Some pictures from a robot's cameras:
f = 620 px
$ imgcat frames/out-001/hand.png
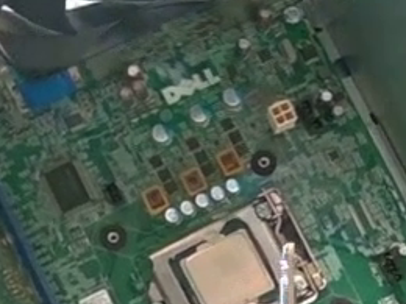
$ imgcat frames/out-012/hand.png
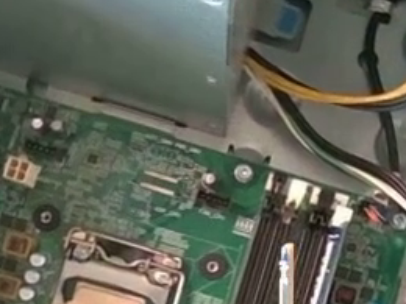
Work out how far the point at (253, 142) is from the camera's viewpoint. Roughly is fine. Around 11 inches.
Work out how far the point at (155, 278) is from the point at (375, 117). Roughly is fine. Around 5 inches.
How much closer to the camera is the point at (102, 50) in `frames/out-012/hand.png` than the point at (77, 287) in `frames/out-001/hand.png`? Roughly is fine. 2 inches.
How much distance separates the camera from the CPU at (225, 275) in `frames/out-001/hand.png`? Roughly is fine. Around 10 inches.
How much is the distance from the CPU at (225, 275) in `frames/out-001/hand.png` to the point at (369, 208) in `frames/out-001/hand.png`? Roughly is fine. Around 3 inches.
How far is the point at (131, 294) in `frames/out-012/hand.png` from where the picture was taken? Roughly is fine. Around 10 inches.
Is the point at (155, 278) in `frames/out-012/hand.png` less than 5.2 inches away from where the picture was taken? No.
